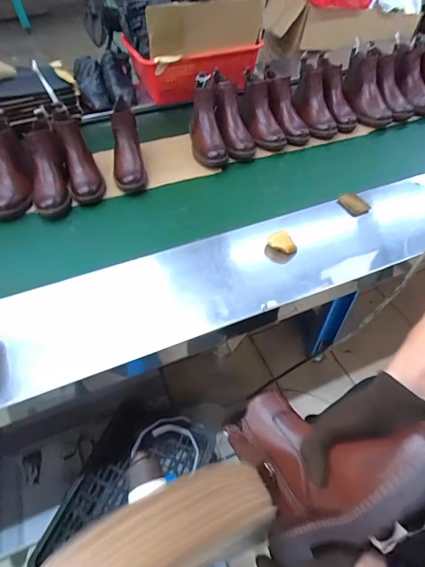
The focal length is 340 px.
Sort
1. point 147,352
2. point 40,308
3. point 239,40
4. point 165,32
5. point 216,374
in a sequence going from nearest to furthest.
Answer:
point 147,352, point 40,308, point 165,32, point 239,40, point 216,374

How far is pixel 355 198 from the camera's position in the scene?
2.663ft

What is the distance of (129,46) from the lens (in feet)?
3.69

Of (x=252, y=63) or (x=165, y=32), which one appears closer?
(x=165, y=32)

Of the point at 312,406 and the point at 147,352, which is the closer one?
the point at 147,352

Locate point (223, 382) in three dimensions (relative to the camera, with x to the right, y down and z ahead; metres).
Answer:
(0.044, 0.382, 1.297)

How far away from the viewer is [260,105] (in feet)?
3.34

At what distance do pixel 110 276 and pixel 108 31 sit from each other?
112.4 cm

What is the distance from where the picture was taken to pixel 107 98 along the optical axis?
3.834ft

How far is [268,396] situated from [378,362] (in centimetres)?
113.2

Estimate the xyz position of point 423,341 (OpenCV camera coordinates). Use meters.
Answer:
(0.207, 0.057, 0.331)

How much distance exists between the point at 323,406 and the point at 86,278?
3.196 feet

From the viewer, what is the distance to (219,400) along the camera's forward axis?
4.306 feet

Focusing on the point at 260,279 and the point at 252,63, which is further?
the point at 252,63

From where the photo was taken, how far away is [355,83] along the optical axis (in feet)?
3.61

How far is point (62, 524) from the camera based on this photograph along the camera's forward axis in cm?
85.3

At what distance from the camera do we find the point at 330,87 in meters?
1.05

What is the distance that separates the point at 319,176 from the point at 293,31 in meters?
0.77

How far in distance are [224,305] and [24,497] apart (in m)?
1.00

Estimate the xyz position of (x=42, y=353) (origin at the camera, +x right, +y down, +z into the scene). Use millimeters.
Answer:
(-294, 121, 581)

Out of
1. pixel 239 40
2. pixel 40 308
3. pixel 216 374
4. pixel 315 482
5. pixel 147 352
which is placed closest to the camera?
pixel 315 482

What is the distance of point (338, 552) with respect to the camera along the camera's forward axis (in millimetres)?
310

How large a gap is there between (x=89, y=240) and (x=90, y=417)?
70.0cm
